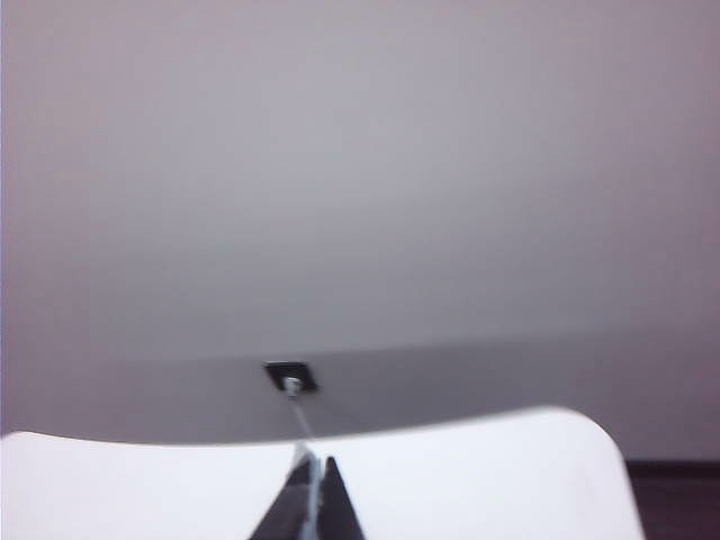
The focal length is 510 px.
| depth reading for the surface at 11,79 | 70.0 cm |
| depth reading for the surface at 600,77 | 59.4 cm |
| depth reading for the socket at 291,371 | 103.9 cm |
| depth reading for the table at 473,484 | 45.8 cm |
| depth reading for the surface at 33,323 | 108.1 cm |
